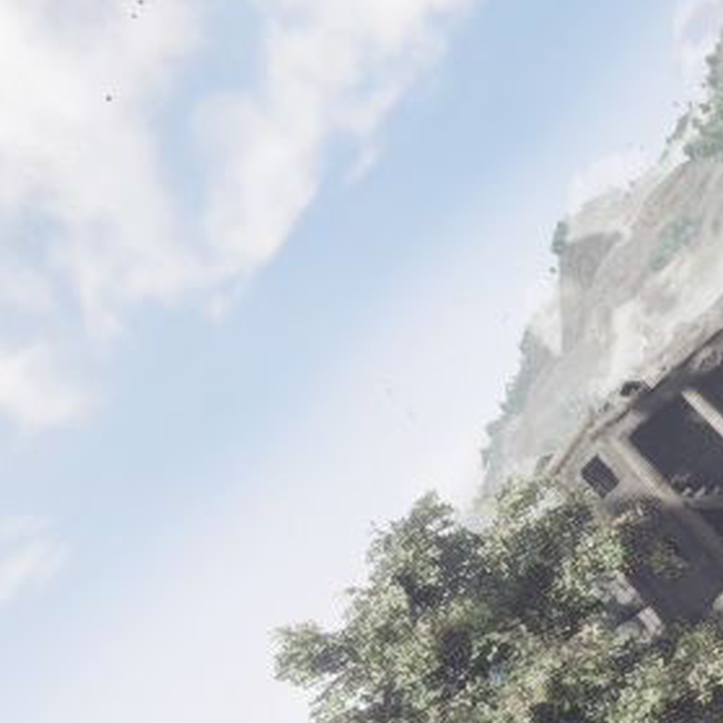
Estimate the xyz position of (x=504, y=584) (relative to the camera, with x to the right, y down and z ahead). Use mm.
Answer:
(3382, 5225, 18573)

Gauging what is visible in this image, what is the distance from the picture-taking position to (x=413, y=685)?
17957mm

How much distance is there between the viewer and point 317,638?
19.0 metres

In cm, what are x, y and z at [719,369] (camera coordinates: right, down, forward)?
(1029, 28, 2270)

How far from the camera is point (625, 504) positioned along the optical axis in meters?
21.6

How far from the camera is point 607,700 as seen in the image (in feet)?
48.7

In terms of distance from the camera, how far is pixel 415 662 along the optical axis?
1571cm

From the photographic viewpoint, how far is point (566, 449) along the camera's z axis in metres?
22.2

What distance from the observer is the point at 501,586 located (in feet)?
57.3

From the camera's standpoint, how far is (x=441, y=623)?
1631 centimetres

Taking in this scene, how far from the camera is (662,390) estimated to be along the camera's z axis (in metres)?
21.2
